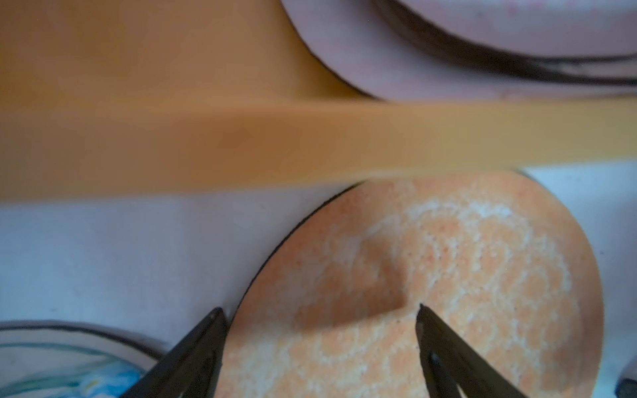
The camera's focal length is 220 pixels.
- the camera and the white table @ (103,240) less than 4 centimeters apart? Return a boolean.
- false
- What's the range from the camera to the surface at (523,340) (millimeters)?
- ~121 millimeters
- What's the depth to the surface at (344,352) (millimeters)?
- ~104 millimeters
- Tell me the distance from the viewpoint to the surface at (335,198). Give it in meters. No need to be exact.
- ~0.10 meters
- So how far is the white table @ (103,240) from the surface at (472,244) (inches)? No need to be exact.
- ~6 inches
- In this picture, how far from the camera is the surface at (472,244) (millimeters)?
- ~110 millimeters
